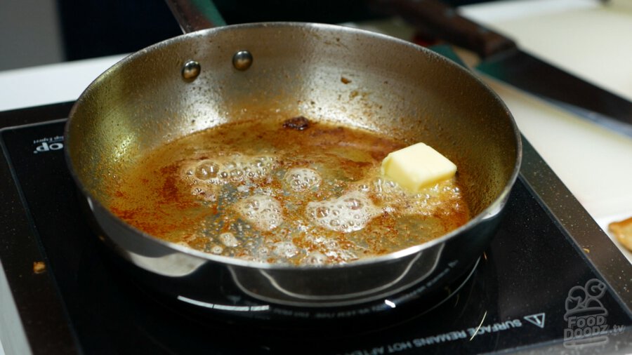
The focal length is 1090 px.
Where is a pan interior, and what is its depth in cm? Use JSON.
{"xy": [291, 90], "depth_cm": 63.7}
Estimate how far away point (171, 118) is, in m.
0.61
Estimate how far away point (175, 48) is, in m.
0.59
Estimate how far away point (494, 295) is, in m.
0.51
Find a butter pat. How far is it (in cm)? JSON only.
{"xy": [417, 167], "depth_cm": 55.9}
